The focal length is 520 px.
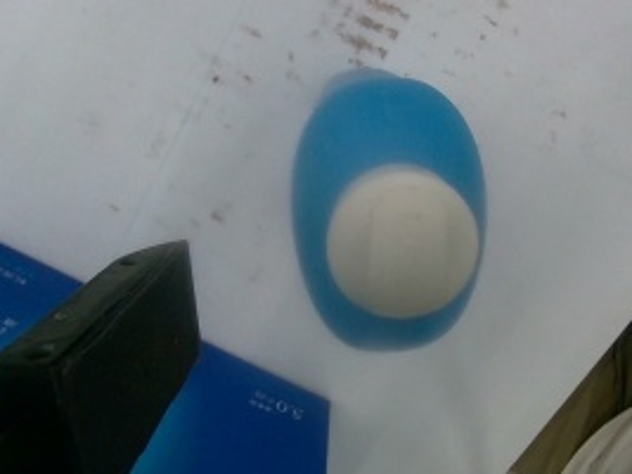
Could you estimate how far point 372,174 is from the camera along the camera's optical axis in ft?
0.359

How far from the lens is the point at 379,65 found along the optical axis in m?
0.278

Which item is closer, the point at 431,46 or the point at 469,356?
the point at 431,46

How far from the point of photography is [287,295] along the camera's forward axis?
32.0 cm

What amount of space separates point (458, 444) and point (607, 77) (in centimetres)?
25.5

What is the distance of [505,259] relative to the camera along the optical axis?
0.309m

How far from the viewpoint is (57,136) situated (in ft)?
0.977

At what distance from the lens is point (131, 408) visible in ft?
0.260

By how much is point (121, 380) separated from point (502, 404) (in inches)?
12.55

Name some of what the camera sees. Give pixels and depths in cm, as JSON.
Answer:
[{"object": "white cap", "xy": [403, 240], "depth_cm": 9.9}]

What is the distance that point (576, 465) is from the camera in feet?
1.505

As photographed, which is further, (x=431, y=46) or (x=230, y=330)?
(x=230, y=330)

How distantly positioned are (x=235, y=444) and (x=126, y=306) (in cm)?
21.6

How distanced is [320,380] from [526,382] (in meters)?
0.138

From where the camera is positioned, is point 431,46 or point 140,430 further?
point 431,46

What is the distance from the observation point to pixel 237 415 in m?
0.288

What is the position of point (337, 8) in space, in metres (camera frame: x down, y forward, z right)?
(-0.121, 0.271, 0.012)

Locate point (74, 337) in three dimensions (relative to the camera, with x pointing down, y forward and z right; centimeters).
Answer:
(1.3, 6.9, -3.1)
